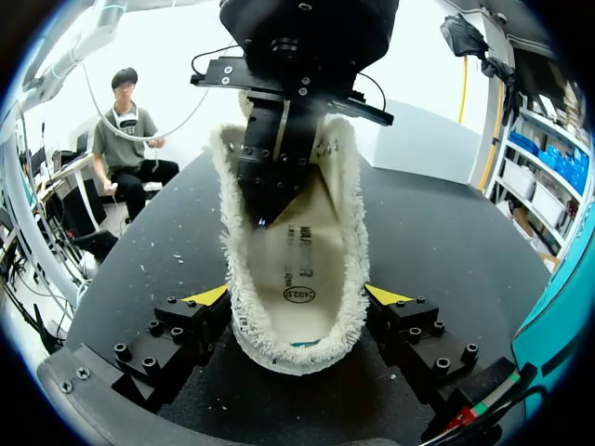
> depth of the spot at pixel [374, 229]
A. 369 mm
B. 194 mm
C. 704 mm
B
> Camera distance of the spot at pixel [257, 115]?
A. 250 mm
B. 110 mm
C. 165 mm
B
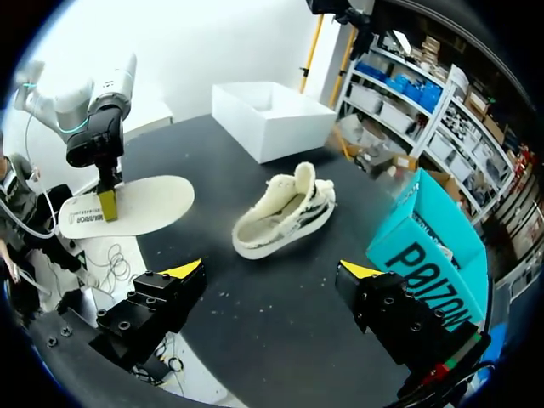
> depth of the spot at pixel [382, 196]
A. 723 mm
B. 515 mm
B
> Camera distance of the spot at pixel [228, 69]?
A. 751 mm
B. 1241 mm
B
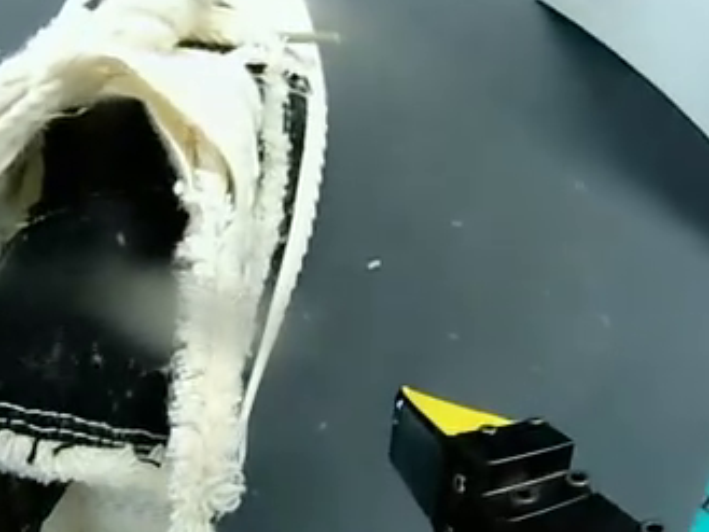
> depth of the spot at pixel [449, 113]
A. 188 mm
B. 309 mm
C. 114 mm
A
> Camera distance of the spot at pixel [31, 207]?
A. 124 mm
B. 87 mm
B
